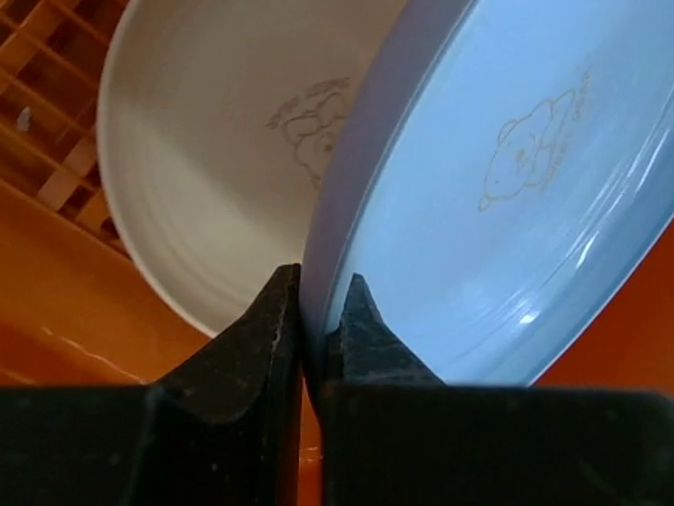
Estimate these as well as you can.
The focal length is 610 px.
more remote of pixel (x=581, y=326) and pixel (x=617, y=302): pixel (x=617, y=302)
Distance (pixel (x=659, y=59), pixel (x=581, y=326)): 99 mm
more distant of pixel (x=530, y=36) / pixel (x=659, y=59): pixel (x=659, y=59)
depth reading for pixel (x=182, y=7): 231 mm
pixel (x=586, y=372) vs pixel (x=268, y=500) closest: pixel (x=268, y=500)
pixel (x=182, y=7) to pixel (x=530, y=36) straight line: 149 mm
